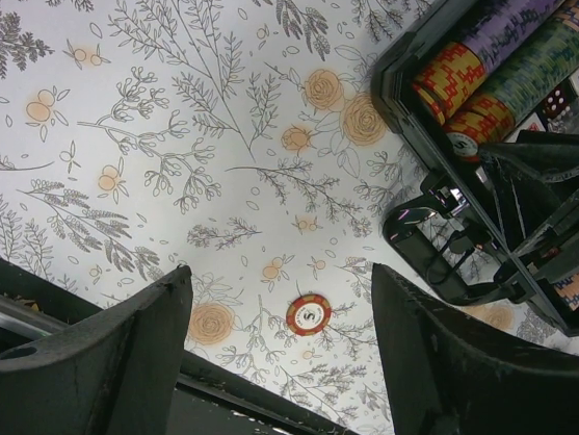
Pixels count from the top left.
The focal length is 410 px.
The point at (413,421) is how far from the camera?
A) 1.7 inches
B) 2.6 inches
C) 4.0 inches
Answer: C
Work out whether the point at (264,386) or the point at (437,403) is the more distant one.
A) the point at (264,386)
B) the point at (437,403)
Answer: A
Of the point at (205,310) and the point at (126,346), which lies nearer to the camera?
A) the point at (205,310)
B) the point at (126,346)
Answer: B
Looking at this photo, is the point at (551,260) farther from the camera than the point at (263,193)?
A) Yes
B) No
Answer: B
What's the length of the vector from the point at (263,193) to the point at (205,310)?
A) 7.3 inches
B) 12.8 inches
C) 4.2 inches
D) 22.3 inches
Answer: C
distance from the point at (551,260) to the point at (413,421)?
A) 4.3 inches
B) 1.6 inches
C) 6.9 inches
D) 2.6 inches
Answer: C
